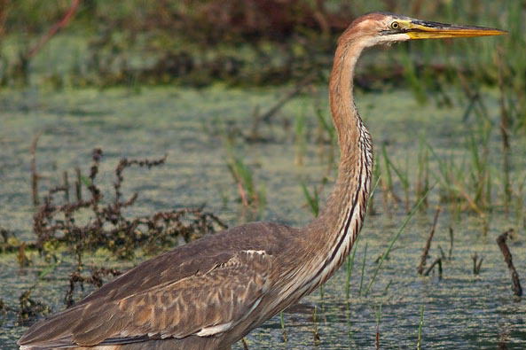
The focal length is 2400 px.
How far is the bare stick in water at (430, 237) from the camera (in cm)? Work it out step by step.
Edges: (438, 207), (421, 275)
Actual size ≈ 40.8 cm
Size in the image = √((438 - 421)² + (275 - 207)²) = 70 px
Depth = focal length · actual size / size in the image = 2400 · 40.8 / 70 = 1398.9 cm
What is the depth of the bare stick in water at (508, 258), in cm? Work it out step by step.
Edges: (505, 231), (516, 296)
Actual size ≈ 36.1 cm
Size in the image = √((516 - 505)² + (296 - 231)²) = 66 px
Depth = focal length · actual size / size in the image = 2400 · 36.1 / 66 = 1312.7 cm
